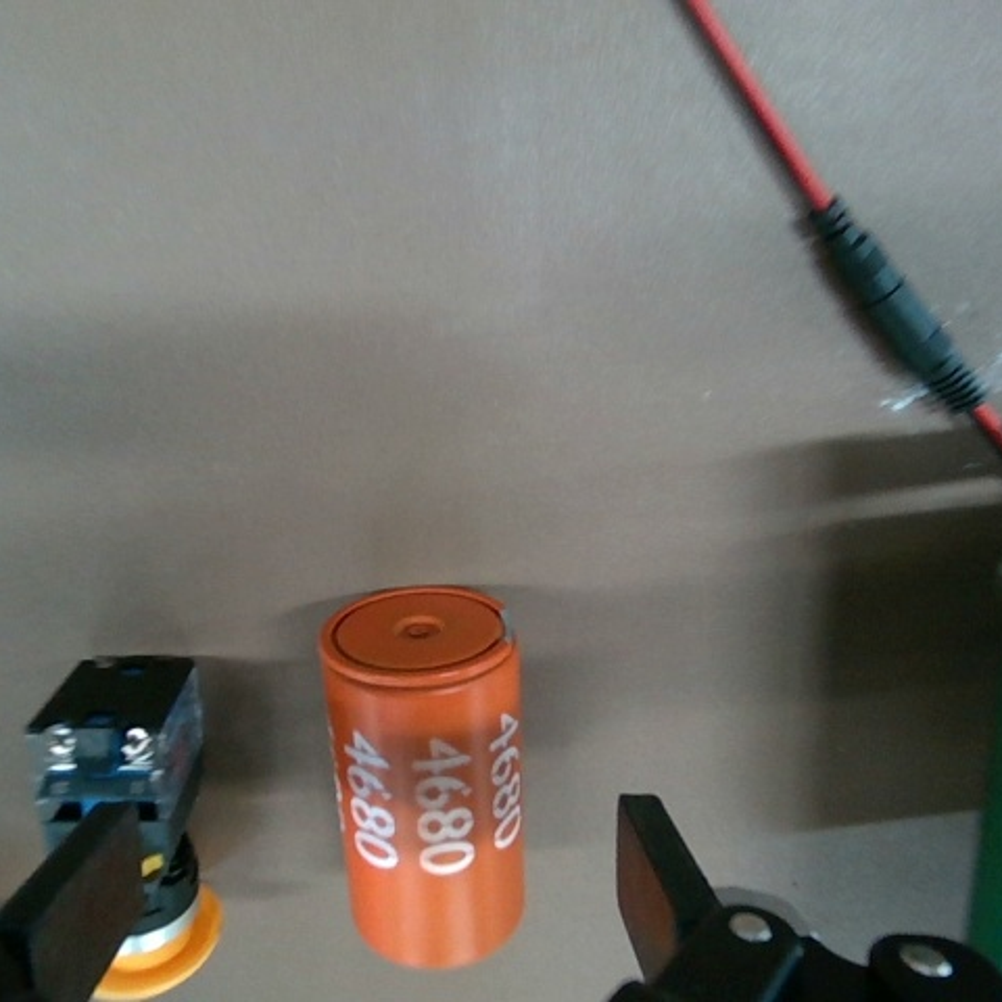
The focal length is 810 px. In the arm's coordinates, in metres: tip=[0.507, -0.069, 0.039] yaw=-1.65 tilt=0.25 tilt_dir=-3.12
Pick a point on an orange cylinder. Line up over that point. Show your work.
Orange cylinder: pixel (420, 662)
Spot straight below the gripper: (385, 780)
Offset right in the picture ≈ 0.008 m
Offset up in the picture ≈ 0.025 m
Picture right, in the arm's axes = (cos(yaw), sin(yaw)) = (cos(-1.65), sin(-1.65)) = (-0.079, -0.997)
Picture up, in the arm's axes = (-sin(yaw), cos(yaw)) = (0.997, -0.079)
Move = offset right × picture right + offset up × picture up = 0.008 × (-0.079, -0.997) + 0.025 × (0.997, -0.079) = (0.024, -0.010) m
Goal = tip + move = (0.507, -0.069) + (0.024, -0.010) = (0.531, -0.079) m
Distance to move = √(0.024² + (-0.010)²) = 0.026 m
Lined up already (within 0.02 m)? 0.026 ≥ 0.02, so no
